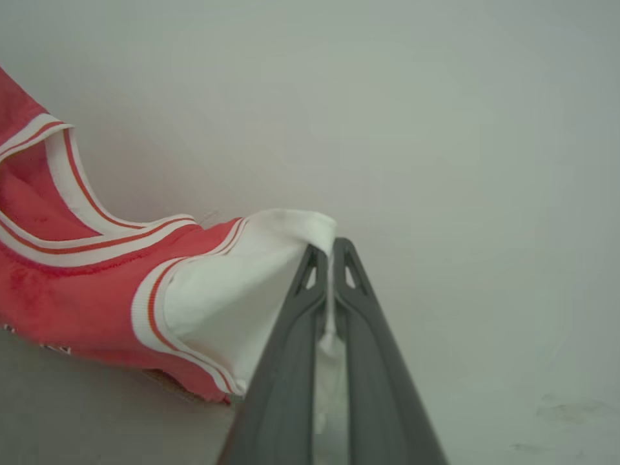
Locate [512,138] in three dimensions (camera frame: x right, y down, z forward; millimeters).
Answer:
(169, -79, 250)

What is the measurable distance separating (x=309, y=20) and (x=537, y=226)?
0.885ft

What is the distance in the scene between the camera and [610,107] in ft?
0.736

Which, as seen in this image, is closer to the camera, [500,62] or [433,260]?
[500,62]

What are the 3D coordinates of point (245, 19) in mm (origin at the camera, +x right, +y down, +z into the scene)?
(-54, -177, 258)

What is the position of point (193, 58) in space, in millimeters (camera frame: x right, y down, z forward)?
(-104, -155, 281)

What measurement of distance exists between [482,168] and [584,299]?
0.600ft

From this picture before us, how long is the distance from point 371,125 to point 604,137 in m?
0.189

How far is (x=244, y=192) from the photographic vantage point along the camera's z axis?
0.331 metres

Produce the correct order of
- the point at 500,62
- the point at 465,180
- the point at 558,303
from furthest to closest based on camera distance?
the point at 558,303 → the point at 465,180 → the point at 500,62

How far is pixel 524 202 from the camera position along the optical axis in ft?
0.890

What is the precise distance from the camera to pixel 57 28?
0.297 m

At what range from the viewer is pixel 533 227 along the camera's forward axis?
279mm

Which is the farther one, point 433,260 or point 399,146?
point 433,260

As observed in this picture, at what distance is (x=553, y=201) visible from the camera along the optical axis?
26.5cm

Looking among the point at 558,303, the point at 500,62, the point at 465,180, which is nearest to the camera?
the point at 500,62

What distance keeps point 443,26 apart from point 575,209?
0.196m

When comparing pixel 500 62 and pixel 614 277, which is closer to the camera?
pixel 500 62

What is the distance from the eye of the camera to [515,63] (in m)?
0.227

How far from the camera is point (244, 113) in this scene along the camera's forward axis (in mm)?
293

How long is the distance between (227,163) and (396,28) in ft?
0.636

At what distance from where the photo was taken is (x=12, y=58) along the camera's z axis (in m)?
0.322

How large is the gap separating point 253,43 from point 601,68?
283 millimetres
